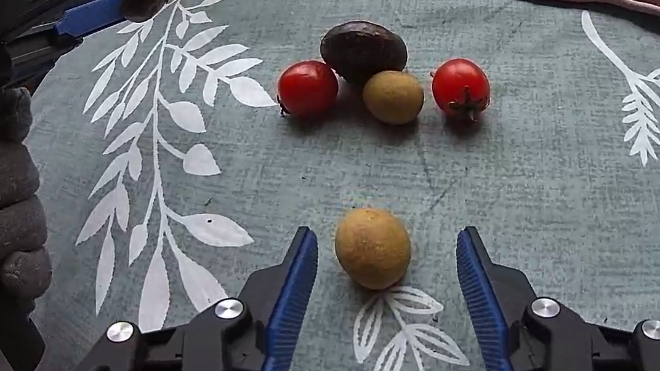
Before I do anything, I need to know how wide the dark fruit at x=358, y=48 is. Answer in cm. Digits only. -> 3.6
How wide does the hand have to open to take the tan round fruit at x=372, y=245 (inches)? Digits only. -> 1.0
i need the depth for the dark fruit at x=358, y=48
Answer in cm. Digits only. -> 17.0
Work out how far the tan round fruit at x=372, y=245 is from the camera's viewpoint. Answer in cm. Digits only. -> 12.1
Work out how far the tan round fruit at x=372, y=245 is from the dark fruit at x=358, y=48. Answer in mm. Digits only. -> 92
